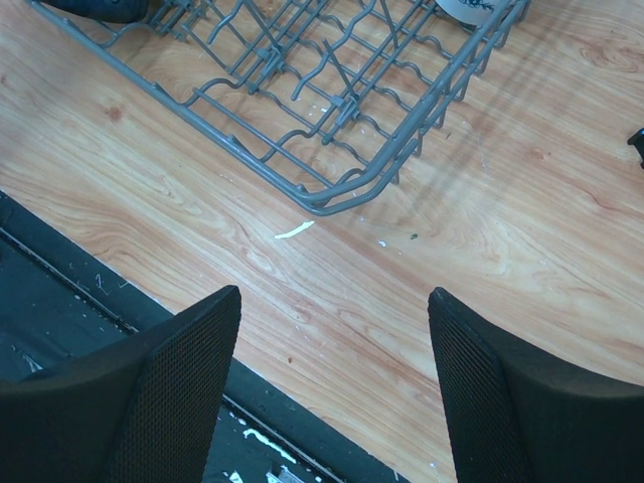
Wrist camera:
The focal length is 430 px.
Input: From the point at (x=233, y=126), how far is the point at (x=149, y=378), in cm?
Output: About 33 centimeters, straight-line.
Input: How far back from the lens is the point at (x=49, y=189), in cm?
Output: Maybe 41 centimeters.
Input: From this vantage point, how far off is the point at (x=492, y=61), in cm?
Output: 35 centimeters, roughly.
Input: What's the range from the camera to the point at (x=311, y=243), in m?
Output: Its depth is about 0.35 meters.
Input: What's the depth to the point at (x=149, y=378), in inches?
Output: Roughly 3 inches from the viewpoint.
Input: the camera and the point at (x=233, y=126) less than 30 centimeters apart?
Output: no
